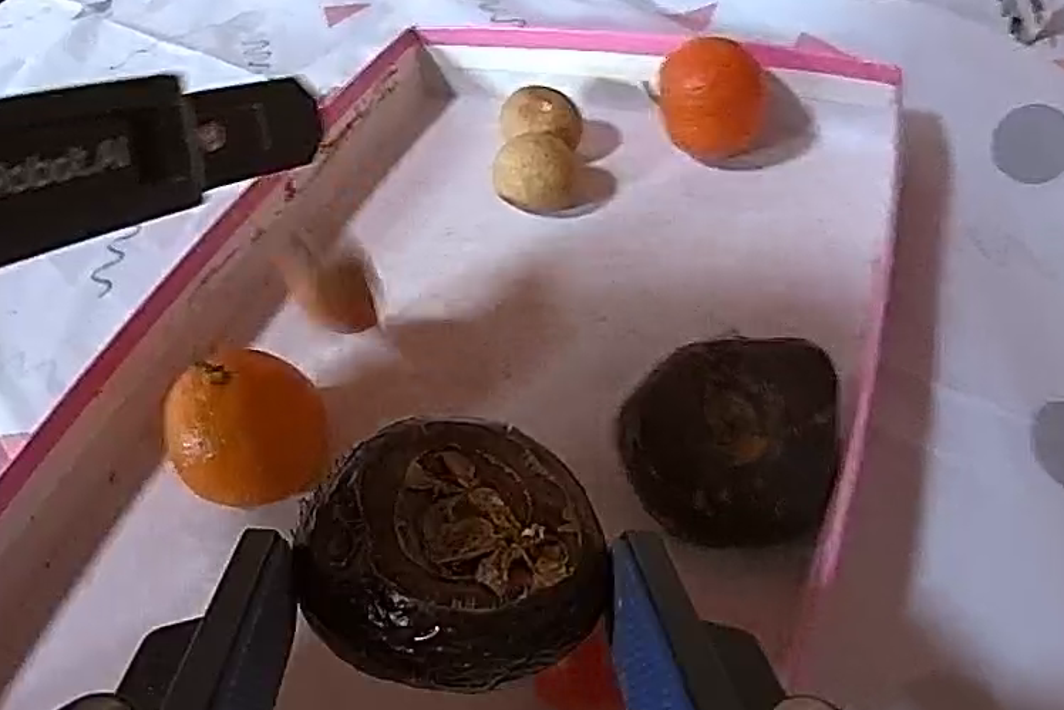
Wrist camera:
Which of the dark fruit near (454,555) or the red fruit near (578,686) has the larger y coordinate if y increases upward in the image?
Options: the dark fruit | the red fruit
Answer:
the dark fruit
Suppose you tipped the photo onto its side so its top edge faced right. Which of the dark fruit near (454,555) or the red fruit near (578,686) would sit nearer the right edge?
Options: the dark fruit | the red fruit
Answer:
the dark fruit
